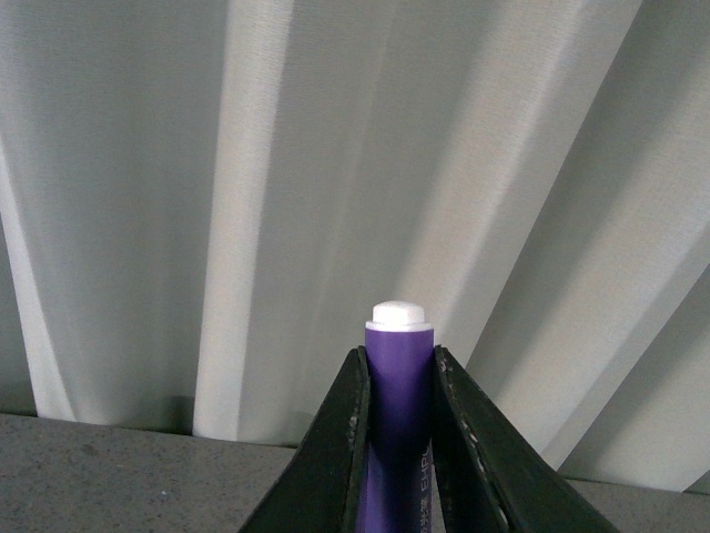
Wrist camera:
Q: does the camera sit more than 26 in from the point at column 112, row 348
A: no
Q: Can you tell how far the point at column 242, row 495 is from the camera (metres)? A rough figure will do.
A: 0.38 m
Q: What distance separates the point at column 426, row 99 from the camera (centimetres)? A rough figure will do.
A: 29 cm
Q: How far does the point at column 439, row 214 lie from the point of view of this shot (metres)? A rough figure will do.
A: 0.33 m
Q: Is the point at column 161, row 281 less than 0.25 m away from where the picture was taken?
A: no
